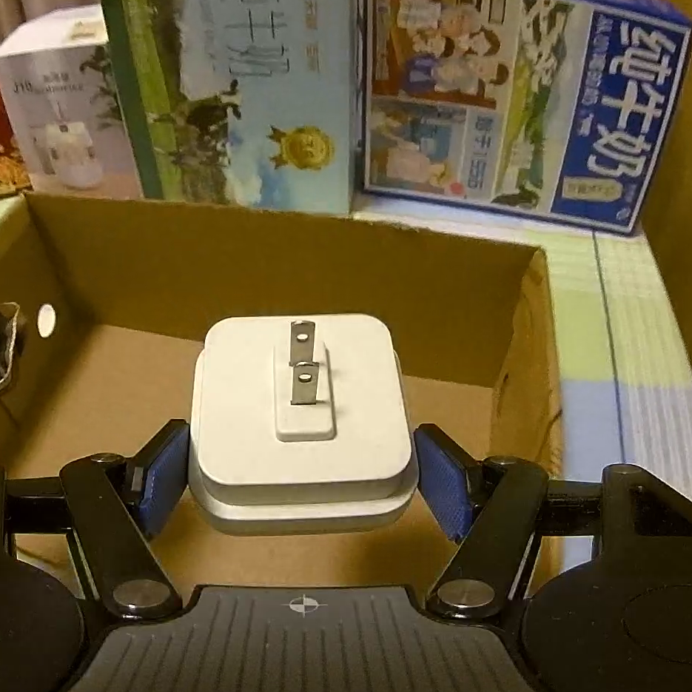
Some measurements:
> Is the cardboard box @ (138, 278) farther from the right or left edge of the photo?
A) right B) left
A
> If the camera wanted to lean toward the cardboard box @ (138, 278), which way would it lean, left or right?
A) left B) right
A
